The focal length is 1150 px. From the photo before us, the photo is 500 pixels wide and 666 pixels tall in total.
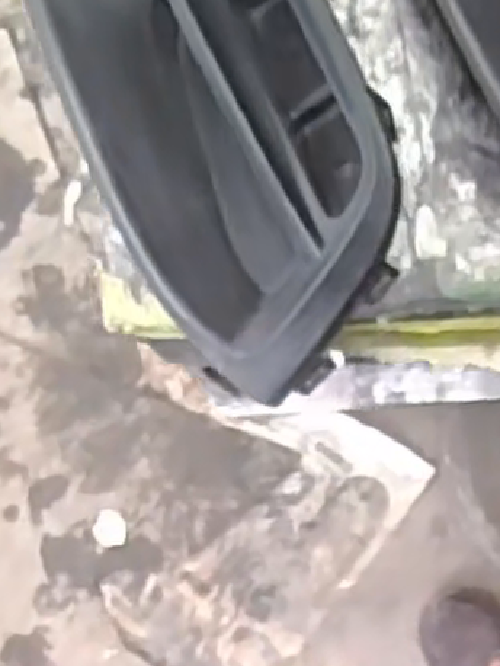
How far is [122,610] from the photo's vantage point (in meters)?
1.374

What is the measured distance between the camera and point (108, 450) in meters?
1.385

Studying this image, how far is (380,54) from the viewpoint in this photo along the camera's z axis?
1.893 feet

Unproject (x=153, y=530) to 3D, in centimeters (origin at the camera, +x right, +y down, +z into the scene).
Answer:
(-11.6, 23.7, 136.2)

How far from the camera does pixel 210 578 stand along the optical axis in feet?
4.398

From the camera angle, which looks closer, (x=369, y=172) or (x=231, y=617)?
(x=369, y=172)

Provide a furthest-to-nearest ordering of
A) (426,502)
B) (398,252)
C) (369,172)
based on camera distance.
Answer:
(426,502) > (398,252) > (369,172)

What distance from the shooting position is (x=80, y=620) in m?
1.381

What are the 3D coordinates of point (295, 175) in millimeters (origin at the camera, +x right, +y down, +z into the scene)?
(21, -70, 522)

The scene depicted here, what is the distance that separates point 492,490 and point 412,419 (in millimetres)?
167

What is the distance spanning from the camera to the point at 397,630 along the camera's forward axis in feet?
4.215

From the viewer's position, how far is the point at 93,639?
1.378 metres

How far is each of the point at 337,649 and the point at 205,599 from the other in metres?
0.168

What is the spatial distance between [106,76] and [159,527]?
879mm

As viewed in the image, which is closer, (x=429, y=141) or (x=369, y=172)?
(x=369, y=172)

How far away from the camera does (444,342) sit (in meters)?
0.585

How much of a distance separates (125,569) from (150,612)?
0.200 ft

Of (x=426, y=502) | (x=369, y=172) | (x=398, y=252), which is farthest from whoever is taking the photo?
(x=426, y=502)

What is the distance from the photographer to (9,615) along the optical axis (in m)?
1.398

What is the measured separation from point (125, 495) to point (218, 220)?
85.7 cm

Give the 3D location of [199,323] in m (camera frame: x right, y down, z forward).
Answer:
(-0.023, -0.004, 0.535)

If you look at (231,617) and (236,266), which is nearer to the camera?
(236,266)

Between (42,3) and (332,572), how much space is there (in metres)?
0.887
